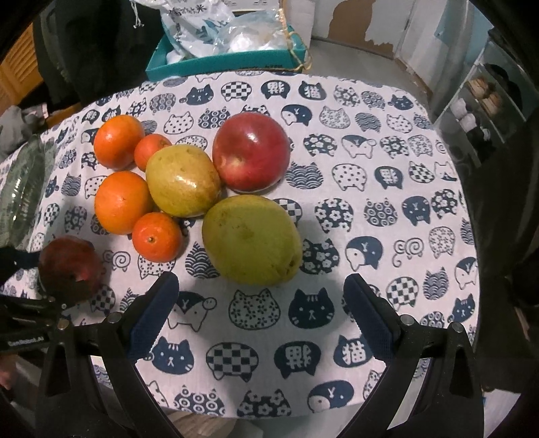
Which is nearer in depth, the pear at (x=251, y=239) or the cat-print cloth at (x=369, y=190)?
pear
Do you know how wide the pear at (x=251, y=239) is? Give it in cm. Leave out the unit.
6.5
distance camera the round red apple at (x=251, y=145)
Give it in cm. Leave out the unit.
15.5
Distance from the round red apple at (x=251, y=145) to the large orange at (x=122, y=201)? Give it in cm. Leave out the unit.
12.0
